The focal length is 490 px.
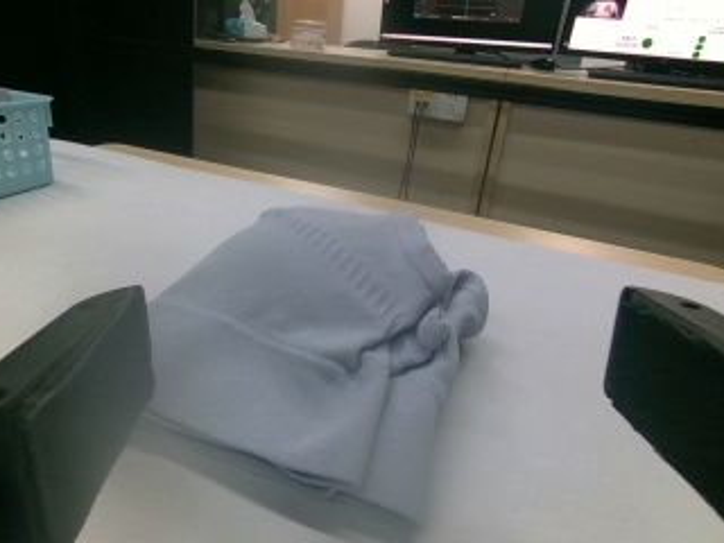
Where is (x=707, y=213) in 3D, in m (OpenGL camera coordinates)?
(0.943, 0.159, -1.394)

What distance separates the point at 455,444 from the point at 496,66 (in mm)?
1592

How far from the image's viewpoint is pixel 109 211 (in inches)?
16.75

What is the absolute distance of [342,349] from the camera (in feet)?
0.720

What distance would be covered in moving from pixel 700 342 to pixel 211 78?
1769mm

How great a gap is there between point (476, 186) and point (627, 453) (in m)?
1.369

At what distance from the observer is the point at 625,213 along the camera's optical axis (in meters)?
1.455

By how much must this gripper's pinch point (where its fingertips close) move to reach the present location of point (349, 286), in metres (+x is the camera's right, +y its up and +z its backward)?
(-0.009, -0.001, -0.133)

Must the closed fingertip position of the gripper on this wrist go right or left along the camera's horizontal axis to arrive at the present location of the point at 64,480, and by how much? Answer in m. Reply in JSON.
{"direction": "left", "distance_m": 0.041}

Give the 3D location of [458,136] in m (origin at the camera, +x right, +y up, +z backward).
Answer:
(0.285, 0.403, -1.485)

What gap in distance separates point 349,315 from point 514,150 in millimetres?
1368

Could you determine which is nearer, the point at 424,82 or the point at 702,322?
the point at 702,322

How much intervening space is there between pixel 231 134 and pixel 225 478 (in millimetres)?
1635

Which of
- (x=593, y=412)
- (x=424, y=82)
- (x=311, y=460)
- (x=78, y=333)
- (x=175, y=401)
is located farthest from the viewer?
(x=424, y=82)

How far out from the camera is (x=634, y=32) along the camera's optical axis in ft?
4.925

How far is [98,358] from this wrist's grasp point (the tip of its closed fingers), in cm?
5.9

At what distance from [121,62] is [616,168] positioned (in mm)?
1367

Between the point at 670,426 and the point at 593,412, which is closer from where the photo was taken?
the point at 670,426

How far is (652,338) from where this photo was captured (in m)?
0.084

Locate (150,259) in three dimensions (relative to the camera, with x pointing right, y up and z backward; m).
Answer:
(-0.156, 0.009, -0.353)

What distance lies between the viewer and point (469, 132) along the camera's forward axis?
1.474 meters

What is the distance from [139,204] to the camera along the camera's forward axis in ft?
1.465

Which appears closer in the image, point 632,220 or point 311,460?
point 311,460

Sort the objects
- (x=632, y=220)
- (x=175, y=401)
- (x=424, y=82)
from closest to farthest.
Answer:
(x=175, y=401) → (x=424, y=82) → (x=632, y=220)

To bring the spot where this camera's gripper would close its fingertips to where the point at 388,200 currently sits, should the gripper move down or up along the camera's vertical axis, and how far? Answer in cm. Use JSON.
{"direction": "up", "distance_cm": 9.1}

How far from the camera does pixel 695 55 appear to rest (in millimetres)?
1468

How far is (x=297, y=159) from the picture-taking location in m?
1.647
